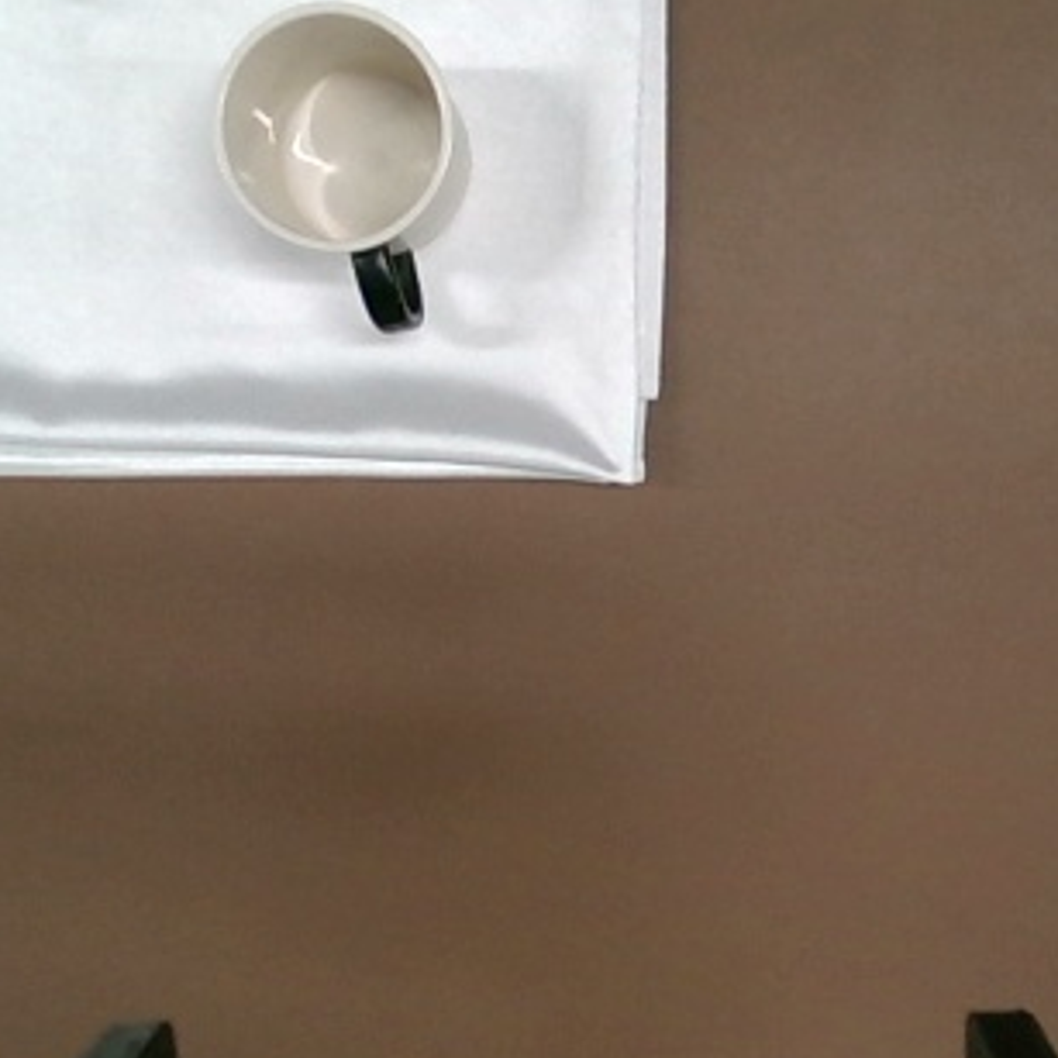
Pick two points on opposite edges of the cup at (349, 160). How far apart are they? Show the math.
True span ≈ 9.9 cm
Opposite edges: (284, 235), (432, 66)
Span in pixels = √((432 − 284)² + (235 − 66)²) = 225 px
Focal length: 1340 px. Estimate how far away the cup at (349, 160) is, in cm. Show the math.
Distance = focal length × true span ÷ span in pixels = 1340 × 9.9 ÷ 225 = 59.0 cm
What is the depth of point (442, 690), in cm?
63.6
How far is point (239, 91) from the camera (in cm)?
56.4
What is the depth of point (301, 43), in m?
0.569
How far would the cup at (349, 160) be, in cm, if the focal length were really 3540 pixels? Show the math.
Distance = focal length × true span ÷ span in pixels = 3540 × 9.9 ÷ 225 = 155.8 cm
